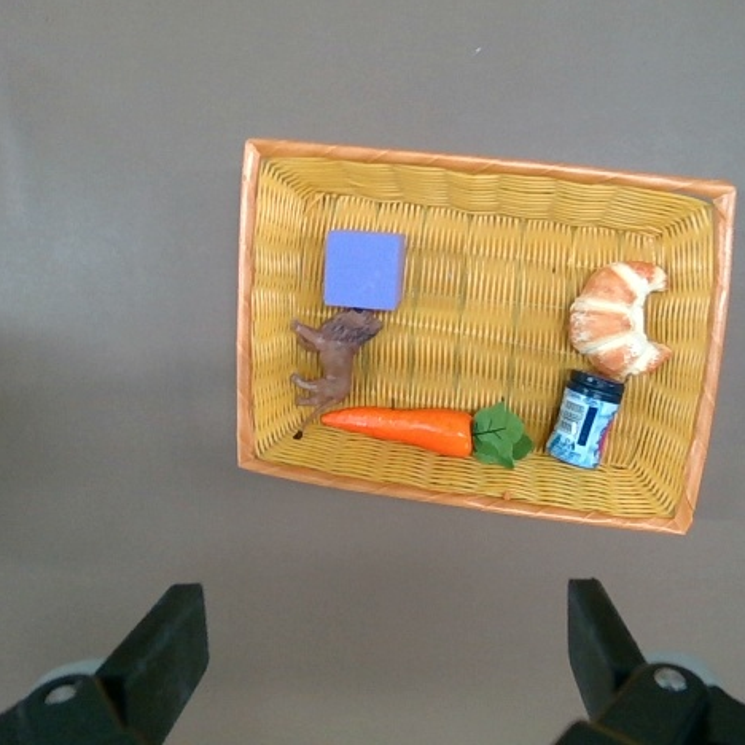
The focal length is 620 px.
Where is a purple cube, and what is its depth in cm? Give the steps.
Pixel: (365, 263)
Edges: (325, 268), (402, 272)
Apparent size = √((402 − 325)² + (272 − 268)²) = 77 px
Actual size ≈ 6.4 cm
Distance = focal length × actual size / apparent size = 620 × 6.4 / 77 = 51.5 cm
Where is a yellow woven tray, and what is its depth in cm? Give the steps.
Pixel: (507, 236)
Edges: (239, 309), (720, 359)
Apparent size = √((720 − 239)² + (359 − 309)²) = 484 px
Actual size ≈ 38.9 cm
Distance = focal length × actual size / apparent size = 620 × 38.9 / 484 = 49.8 cm
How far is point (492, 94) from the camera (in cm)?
53.3
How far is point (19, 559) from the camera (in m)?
0.64
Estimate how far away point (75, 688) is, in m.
0.10
